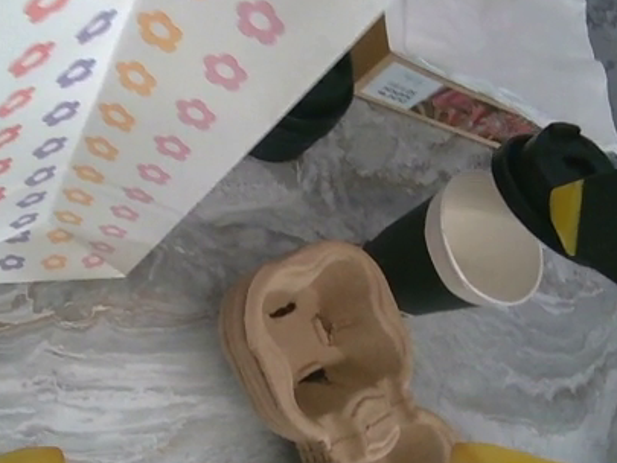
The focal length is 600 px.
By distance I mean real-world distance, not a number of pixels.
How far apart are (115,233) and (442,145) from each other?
34.7 cm

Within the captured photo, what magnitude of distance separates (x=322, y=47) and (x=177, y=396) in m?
0.255

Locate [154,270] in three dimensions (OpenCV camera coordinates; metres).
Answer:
(-0.098, 0.025, 0.372)

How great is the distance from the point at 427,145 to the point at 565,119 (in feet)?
0.394

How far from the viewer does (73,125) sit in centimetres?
21.9

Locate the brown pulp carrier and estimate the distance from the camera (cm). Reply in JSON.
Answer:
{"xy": [345, 405], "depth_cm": 33.7}

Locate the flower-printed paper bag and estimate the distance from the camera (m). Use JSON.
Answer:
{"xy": [133, 72], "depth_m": 0.194}

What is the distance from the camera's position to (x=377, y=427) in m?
0.341

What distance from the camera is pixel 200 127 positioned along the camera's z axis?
0.208m

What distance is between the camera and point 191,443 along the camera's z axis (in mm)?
349

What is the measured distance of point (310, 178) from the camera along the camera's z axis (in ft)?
1.523

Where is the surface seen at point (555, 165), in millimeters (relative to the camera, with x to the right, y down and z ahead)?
(126, -34, 321)

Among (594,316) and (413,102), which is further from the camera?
(594,316)

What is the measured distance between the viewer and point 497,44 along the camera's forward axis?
0.588 meters

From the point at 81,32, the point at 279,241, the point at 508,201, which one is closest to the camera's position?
the point at 81,32

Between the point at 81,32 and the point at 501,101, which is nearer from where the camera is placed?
the point at 81,32

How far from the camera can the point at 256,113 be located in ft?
0.644

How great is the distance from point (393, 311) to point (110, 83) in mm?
233

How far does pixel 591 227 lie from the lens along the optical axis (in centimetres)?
27.5

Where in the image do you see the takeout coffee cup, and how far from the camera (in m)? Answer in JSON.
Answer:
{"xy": [468, 247], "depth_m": 0.431}
